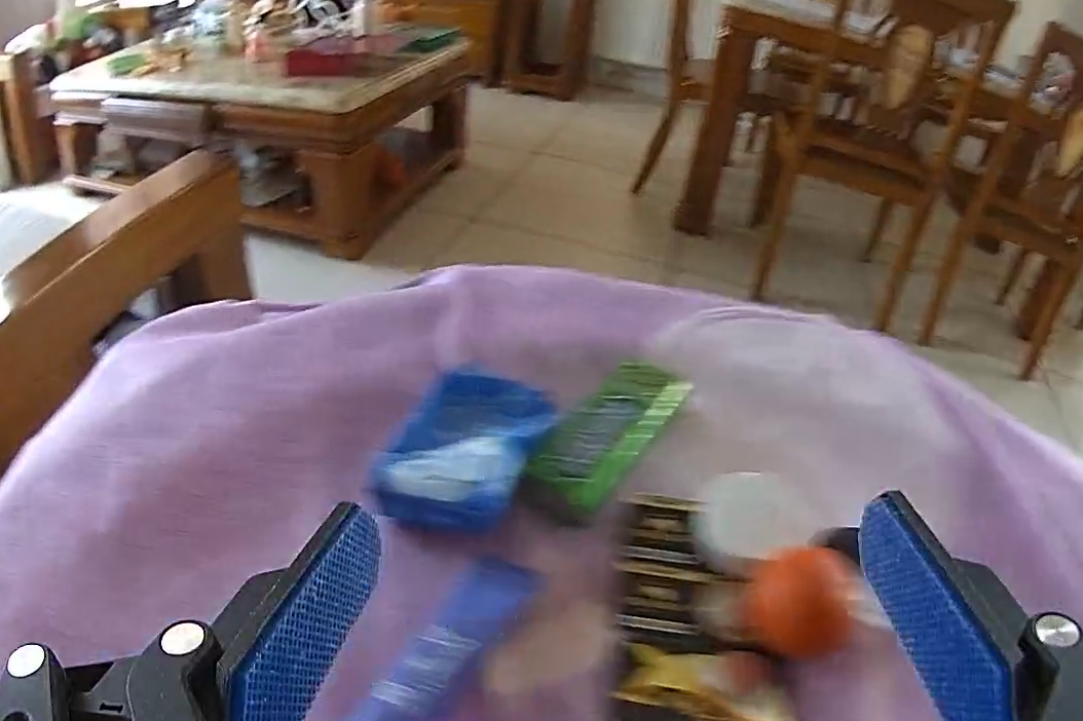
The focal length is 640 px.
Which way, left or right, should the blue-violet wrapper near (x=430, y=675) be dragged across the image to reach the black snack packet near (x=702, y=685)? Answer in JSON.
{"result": "right"}

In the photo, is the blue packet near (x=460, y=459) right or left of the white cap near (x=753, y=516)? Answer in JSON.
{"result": "left"}

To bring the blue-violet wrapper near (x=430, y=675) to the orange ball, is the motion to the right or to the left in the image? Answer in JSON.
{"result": "right"}

